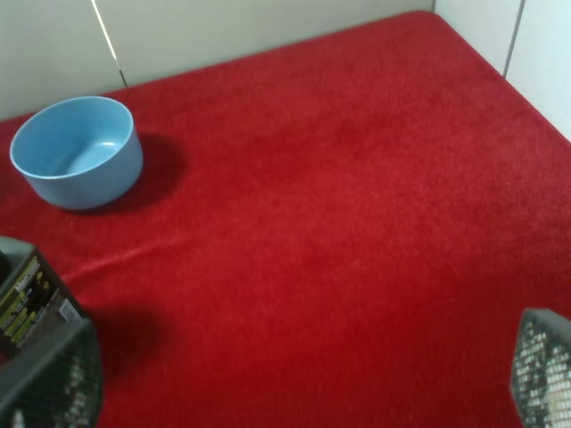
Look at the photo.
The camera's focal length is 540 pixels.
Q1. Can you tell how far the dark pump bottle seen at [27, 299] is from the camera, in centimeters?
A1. 35.8

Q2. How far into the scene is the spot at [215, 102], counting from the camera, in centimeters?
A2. 60.5

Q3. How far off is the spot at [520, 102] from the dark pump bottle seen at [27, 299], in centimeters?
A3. 48.5

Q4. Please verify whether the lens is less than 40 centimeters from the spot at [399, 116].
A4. Nope

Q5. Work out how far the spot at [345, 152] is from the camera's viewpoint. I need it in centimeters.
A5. 53.1

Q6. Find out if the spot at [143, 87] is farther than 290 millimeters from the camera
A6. Yep

